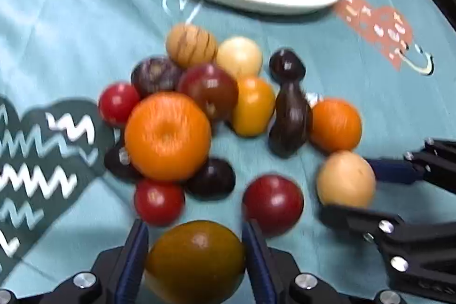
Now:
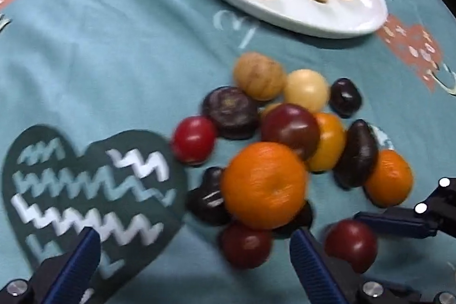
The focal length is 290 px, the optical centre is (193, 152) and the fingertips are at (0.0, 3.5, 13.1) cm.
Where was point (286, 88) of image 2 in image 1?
[217, 56]
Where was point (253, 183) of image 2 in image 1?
[146, 131]
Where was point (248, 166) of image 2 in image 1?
[144, 116]
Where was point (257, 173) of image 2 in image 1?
[150, 121]
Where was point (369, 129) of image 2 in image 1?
[301, 92]
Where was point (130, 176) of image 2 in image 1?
[58, 136]
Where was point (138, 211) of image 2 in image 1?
[58, 165]
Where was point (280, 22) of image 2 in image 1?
out of view
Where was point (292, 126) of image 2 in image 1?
[203, 84]
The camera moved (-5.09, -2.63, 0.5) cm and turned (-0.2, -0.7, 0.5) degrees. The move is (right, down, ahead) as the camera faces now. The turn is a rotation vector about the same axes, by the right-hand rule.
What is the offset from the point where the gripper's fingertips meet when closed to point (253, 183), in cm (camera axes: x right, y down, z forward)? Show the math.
Match in image 1: (146, 131)
Lens distortion: small
With the camera's turn undone = (146, 131) rotated by (0.2, 0.7, -0.5) degrees = (149, 130)
Parallax in x = 149 - 253 = -104 px
Pixels from centre = 149 - 193 = -44 px
Depth = (focal length * move right - pixels from centre * move ahead) / parallax = (290 * (-5.09) - (-44) * 0.5) / (-104) = (-1476.1 - (-22)) / (-104) = -1454.1 / (-104) = 14.0 cm
Right of the camera = (x - centre x) * depth / focal length = (253 - 193) * 14.0 / 290 = 2.9 cm
Down from the camera = (y - centre y) * depth / focal length = (183 - 152) * 14.0 / 290 = 1.5 cm
Offset = (right, down, depth) - fingertips = (2.9, 1.5, 14.0) - (0.0, 3.5, 13.1) = (2.9, -2.0, 0.9) cm
Is that point where the fingertips would close? maybe
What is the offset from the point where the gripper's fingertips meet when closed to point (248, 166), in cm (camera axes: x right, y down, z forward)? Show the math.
Match in image 1: (144, 116)
Lens distortion: small
With the camera's turn undone = (144, 116) rotated by (0.2, 0.7, -0.5) degrees = (147, 115)
Parallax in x = 147 - 248 = -101 px
Pixels from centre = 147 - 193 = -46 px
Depth = (focal length * move right - pixels from centre * move ahead) / parallax = (290 * (-5.09) - (-46) * 0.5) / (-101) = (-1476.1 - (-23)) / (-101) = -1453.1 / (-101) = 14.4 cm
Right of the camera = (x - centre x) * depth / focal length = (248 - 193) * 14.4 / 290 = 2.7 cm
Down from the camera = (y - centre y) * depth / focal length = (166 - 152) * 14.4 / 290 = 0.7 cm
Offset = (right, down, depth) - fingertips = (2.7, 0.7, 14.4) - (0.0, 3.5, 13.1) = (2.7, -2.8, 1.3) cm
Is that point where the fingertips would close? no
